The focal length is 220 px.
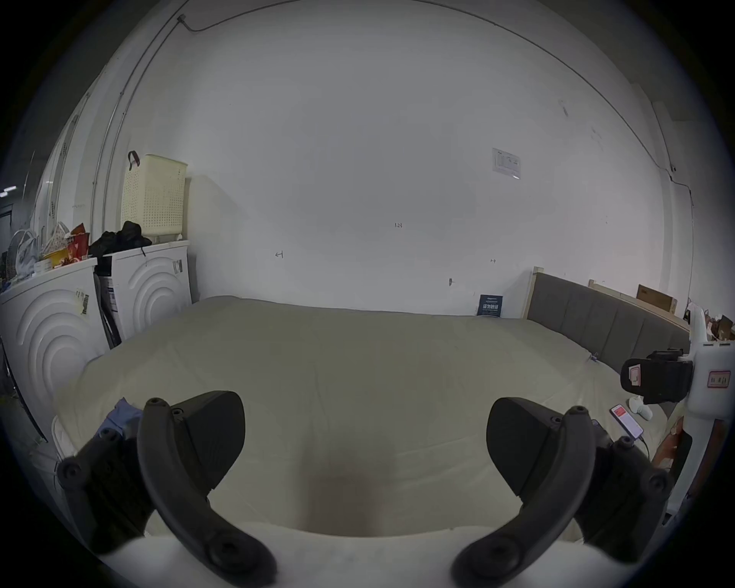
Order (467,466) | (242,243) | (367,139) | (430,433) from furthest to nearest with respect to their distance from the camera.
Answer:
(242,243)
(367,139)
(430,433)
(467,466)

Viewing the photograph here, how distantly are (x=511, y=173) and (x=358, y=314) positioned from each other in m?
1.262

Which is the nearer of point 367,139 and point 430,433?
point 430,433

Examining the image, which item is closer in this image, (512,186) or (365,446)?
(365,446)

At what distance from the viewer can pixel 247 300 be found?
1.111 meters

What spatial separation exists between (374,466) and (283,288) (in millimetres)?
1039

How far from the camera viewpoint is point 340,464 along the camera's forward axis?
30.4cm

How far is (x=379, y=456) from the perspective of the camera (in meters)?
0.330

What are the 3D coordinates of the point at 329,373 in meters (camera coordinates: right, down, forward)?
(-0.109, 0.219, 0.574)

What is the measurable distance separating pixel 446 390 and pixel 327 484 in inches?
15.34

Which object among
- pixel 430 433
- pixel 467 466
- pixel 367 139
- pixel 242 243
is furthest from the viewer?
pixel 242 243

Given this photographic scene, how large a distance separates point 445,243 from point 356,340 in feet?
2.409

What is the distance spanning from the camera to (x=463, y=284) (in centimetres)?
118.9

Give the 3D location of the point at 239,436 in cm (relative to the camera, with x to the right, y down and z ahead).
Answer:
(-5.6, 6.1, 7.0)

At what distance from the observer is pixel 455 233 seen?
111.1 centimetres

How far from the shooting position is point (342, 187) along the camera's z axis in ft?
3.385

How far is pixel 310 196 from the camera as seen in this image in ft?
3.403

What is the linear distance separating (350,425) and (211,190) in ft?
4.622

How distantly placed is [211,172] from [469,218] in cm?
156.3

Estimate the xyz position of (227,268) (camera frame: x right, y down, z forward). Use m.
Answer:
(-0.836, -0.161, 1.120)

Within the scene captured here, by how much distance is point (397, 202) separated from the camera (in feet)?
3.483

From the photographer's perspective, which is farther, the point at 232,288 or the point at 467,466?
the point at 232,288

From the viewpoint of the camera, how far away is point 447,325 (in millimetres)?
989
